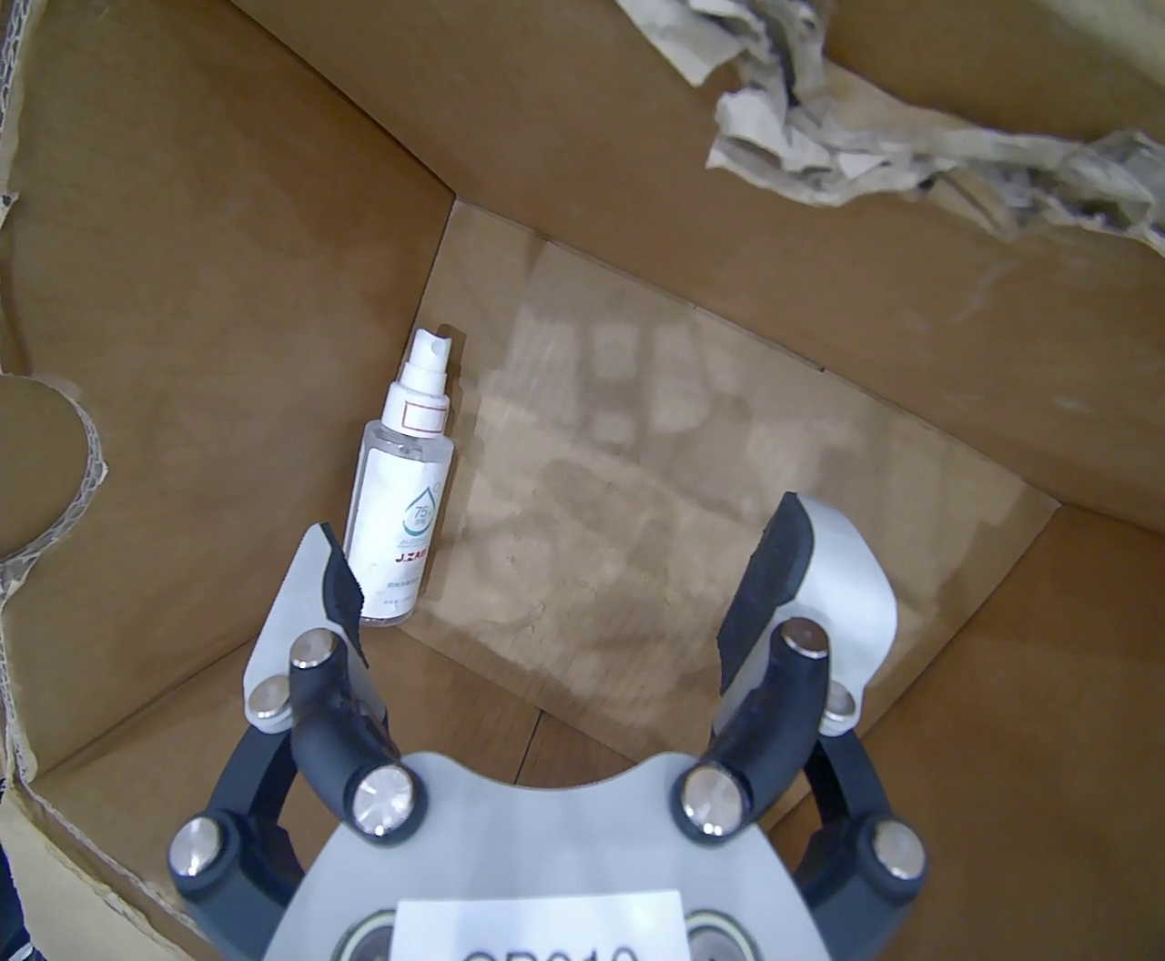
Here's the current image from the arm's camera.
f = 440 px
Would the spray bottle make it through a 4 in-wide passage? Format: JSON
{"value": true}

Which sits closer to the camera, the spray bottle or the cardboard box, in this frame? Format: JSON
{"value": "cardboard box"}

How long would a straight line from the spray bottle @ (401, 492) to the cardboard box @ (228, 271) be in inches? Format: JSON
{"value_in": 4.1}

